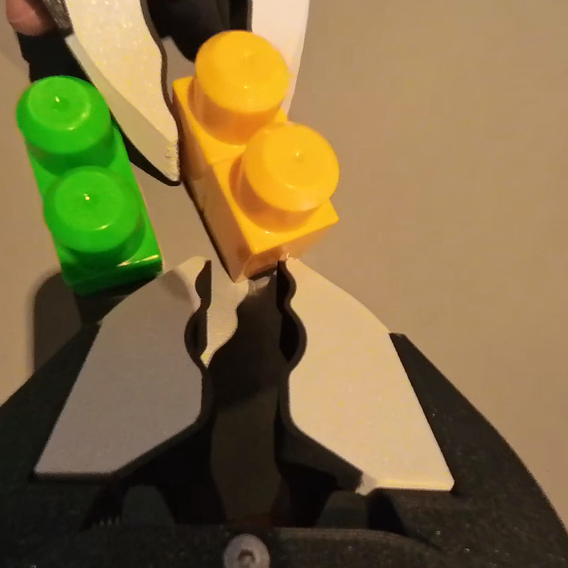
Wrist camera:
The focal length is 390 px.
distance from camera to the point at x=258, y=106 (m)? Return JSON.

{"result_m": 0.110}

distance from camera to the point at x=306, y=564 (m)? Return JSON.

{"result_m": 0.050}

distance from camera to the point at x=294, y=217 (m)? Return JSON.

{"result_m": 0.111}

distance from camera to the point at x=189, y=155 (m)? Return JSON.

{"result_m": 0.136}

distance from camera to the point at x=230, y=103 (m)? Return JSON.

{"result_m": 0.109}

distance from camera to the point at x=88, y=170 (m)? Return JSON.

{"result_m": 0.106}

